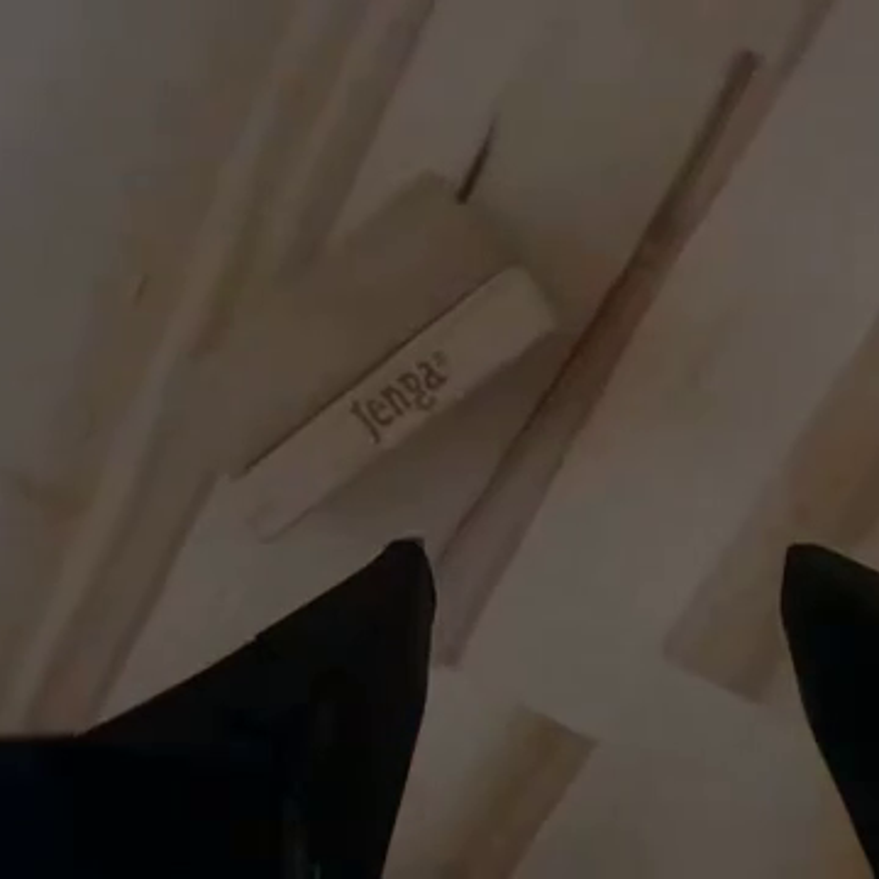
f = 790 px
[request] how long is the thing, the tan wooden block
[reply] approx. 79 millimeters
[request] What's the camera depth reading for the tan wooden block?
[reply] approx. 158 millimeters
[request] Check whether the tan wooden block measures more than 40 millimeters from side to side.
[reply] no
